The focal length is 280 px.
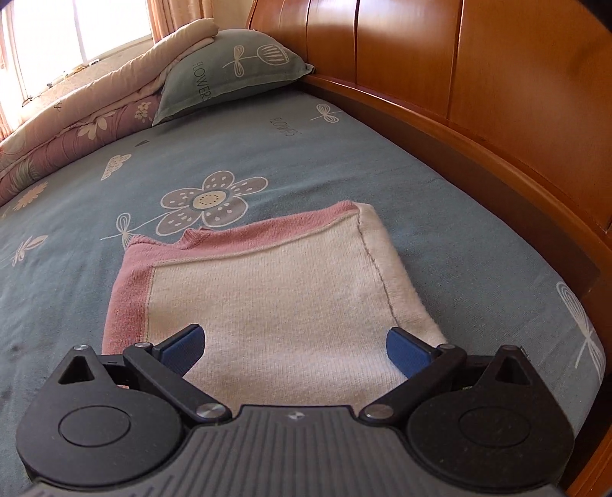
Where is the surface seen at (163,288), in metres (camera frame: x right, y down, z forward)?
(-0.095, 0.019, 0.189)

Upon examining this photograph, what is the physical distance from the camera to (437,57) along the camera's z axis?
0.926 ft

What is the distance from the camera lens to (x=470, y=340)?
0.594 feet

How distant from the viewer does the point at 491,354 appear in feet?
0.557

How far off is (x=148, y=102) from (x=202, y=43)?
0.810 ft

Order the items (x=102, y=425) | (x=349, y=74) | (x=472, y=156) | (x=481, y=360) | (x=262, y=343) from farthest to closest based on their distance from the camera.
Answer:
(x=349, y=74), (x=472, y=156), (x=262, y=343), (x=481, y=360), (x=102, y=425)

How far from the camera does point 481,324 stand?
0.189 metres

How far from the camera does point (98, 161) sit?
593mm

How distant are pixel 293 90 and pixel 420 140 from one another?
52.0cm

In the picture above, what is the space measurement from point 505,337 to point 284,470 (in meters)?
0.218

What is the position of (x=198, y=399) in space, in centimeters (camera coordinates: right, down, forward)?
(-2.4, 3.4, 6.1)

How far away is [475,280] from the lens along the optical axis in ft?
0.716

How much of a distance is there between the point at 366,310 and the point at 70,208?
0.574 metres

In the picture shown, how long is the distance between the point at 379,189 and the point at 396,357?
253mm

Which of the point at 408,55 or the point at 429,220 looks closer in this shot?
the point at 429,220

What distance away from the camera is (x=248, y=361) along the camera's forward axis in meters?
0.148

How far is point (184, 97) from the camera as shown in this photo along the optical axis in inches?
24.02

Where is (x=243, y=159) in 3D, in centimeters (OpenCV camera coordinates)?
(-8.6, -16.9, 43.9)

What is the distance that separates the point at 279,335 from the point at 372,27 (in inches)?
21.17

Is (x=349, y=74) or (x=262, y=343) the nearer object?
(x=262, y=343)

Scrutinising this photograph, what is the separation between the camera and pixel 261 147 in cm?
46.3

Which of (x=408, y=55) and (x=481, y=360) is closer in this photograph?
(x=481, y=360)

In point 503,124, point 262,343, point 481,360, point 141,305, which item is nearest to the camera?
point 481,360
